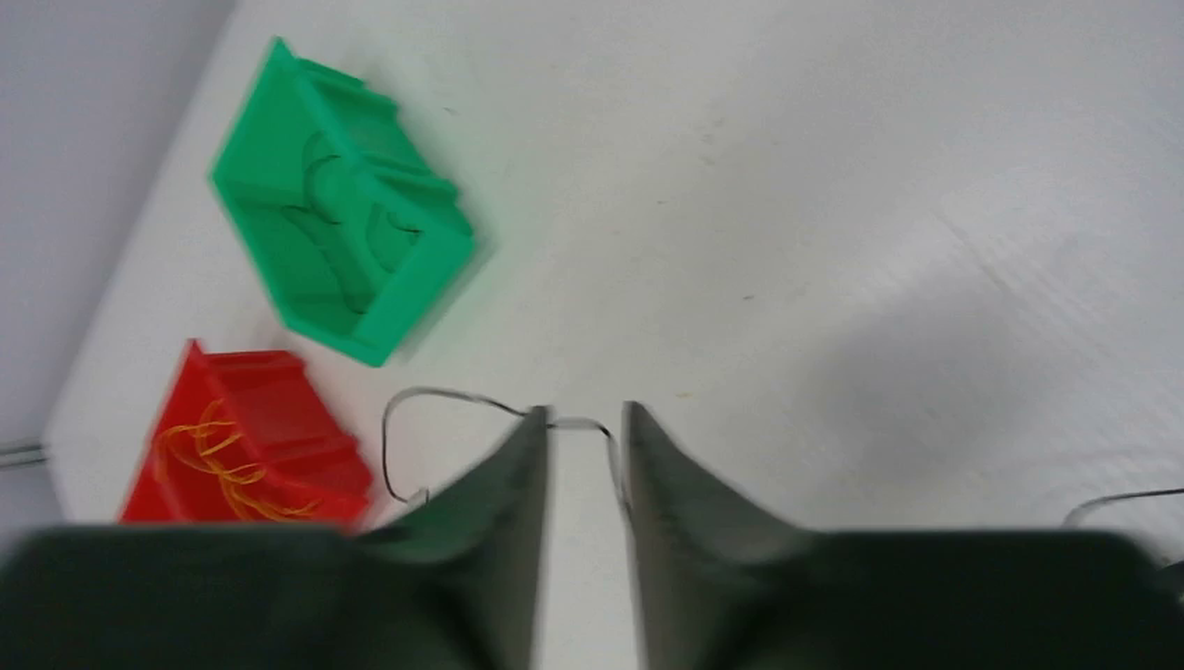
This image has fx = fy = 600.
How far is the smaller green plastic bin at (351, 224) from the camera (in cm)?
42.4
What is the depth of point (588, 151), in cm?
35.1
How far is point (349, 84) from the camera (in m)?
0.399
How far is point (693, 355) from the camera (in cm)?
32.1
